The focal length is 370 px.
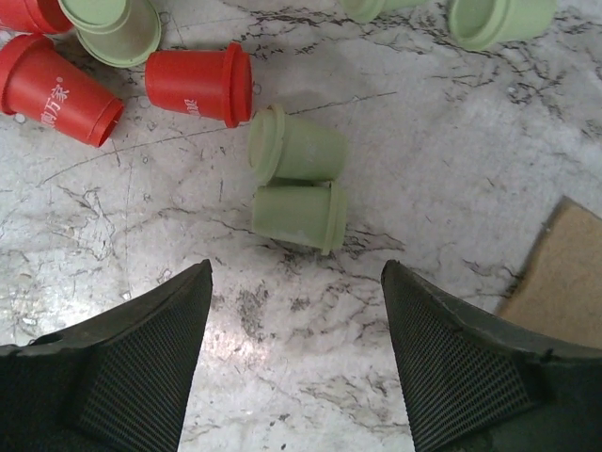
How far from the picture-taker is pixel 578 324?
0.774 ft

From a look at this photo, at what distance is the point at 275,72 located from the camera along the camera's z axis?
0.19 m

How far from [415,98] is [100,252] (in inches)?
7.34

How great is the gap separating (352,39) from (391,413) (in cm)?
22.2

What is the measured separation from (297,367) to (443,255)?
109 millimetres

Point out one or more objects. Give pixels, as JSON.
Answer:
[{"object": "red capsule", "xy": [25, 11]}]

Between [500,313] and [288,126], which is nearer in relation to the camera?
[288,126]

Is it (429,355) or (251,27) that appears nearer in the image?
(429,355)

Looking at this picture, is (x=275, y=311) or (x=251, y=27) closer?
(x=251, y=27)

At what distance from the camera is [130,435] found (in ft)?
0.26

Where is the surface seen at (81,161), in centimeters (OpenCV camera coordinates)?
(-10.9, -3.3, 17.9)

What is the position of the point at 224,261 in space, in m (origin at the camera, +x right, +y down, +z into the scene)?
(-0.042, 0.018, 0.199)

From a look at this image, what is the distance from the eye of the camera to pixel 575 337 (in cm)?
23.7

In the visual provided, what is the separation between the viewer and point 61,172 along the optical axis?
17.9 cm

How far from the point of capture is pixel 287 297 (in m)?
0.21

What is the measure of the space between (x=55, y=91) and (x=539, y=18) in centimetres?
22.7

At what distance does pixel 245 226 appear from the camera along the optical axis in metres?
0.20

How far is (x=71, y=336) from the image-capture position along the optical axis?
0.08m
